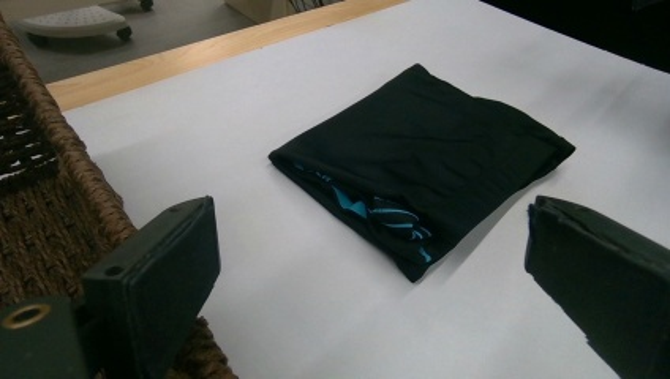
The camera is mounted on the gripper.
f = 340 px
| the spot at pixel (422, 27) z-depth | 49.1 centimeters |
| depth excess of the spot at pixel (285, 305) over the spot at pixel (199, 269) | 12.9 centimeters |
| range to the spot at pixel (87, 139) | 29.2 centimeters |
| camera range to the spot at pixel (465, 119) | 30.4 centimeters |
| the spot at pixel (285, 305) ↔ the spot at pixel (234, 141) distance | 15.9 centimeters |
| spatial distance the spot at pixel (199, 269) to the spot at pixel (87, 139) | 28.6 centimeters |
